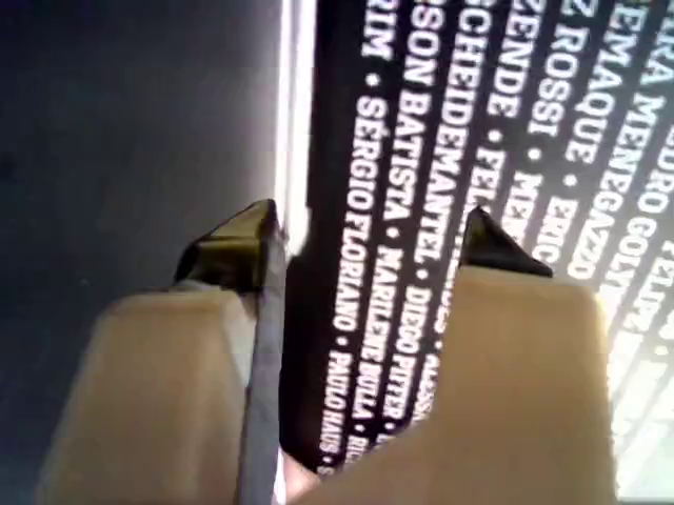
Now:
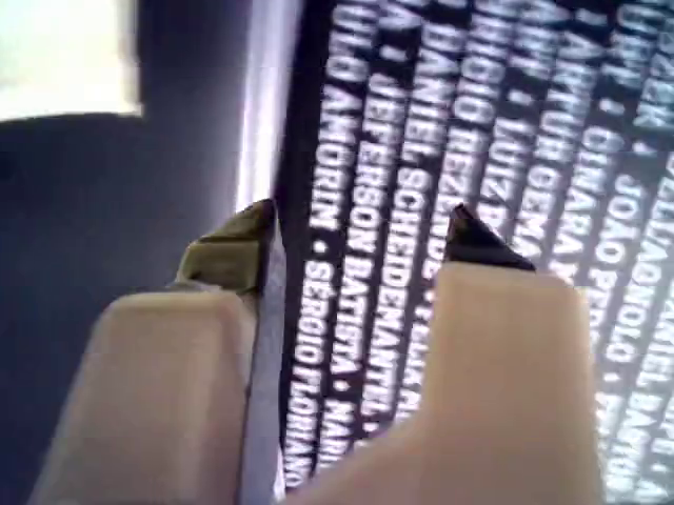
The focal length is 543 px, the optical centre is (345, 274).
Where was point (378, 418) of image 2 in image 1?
[431, 265]
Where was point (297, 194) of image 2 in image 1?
[348, 18]
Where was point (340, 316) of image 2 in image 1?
[394, 158]
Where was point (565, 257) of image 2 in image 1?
[651, 88]
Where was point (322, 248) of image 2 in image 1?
[376, 82]
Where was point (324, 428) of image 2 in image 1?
[376, 275]
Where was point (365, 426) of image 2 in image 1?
[418, 273]
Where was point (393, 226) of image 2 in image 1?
[455, 55]
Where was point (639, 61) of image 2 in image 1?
out of view
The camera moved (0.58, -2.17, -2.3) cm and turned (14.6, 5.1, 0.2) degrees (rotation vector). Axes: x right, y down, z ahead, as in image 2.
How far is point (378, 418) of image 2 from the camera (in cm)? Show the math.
In image 1: (431, 265)
Lens distortion: small
Corrected for the turn = (431, 265) rotated by (-14.6, -5.1, -0.2) degrees = (384, 405)
Shift in y = 405 - 418 = -13 px
Pixels from centre = 405 - 274 = 131 px
Depth = (focal length × move down - pixels from centre × move ahead) / shift = (543 × (-2.17) - 131 × (-2.3)) / (-13) = (-1178.31 - (-301.3)) / (-13) = -877.01 / (-13) = 67.5 cm
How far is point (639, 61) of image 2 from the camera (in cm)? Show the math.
In image 1: out of view, so can't triangulate
Depth ≈ 50.2 cm
